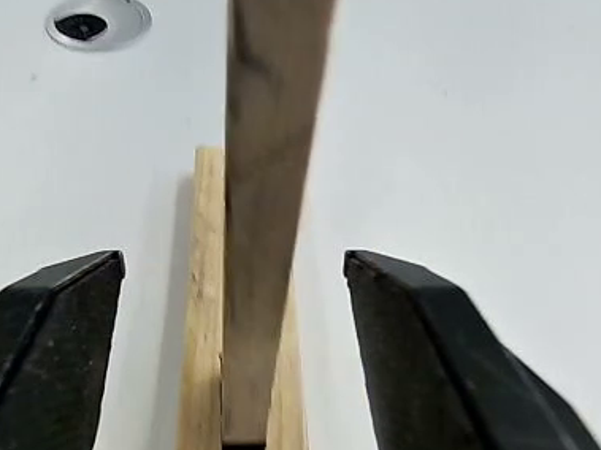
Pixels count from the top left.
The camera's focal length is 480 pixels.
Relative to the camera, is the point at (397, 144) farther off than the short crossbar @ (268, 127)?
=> Yes
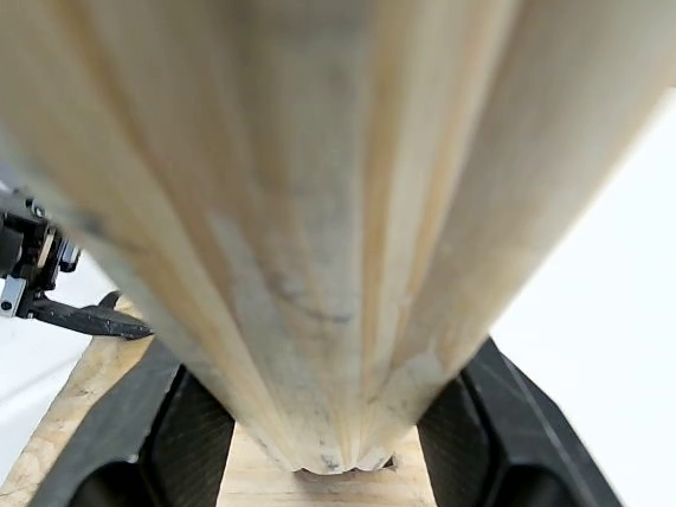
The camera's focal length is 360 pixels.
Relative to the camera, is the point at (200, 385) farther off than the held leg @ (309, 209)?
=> Yes
